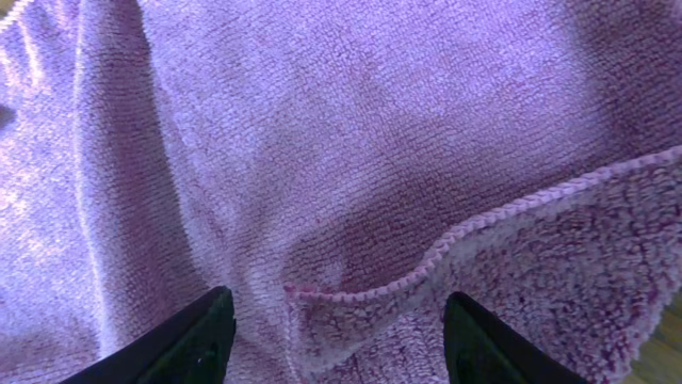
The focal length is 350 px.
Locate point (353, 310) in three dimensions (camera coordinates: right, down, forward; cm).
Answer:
(0.4, 3.3, 9.6)

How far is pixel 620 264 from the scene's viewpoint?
3.49 inches

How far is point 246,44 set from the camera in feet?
0.412

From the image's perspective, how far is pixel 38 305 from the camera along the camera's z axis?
0.149 m

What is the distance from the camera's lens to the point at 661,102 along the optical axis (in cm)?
9.8

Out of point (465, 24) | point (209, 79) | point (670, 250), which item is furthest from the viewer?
point (209, 79)

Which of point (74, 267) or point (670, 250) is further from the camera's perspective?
point (74, 267)

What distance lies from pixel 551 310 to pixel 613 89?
0.067 m

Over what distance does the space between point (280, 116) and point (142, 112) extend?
0.192 feet

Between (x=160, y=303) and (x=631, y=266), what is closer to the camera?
(x=631, y=266)

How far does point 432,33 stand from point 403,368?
0.107 meters

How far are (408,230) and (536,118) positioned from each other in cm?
5.2

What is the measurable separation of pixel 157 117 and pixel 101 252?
5.6 cm

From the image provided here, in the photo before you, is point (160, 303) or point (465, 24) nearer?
point (465, 24)

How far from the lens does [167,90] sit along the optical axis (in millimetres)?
133

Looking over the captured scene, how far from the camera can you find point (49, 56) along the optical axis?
0.145 m

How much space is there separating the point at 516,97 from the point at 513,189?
0.028 meters

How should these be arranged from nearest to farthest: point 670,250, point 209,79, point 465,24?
point 670,250 < point 465,24 < point 209,79

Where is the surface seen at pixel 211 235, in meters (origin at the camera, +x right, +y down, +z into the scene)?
(-0.047, 0.017, 0.130)

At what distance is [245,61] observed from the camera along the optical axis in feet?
0.413

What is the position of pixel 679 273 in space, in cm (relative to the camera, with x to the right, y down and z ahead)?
(8.9, 2.2, 8.9)

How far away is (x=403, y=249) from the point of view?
0.114 m

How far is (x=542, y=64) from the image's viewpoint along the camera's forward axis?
0.105 meters
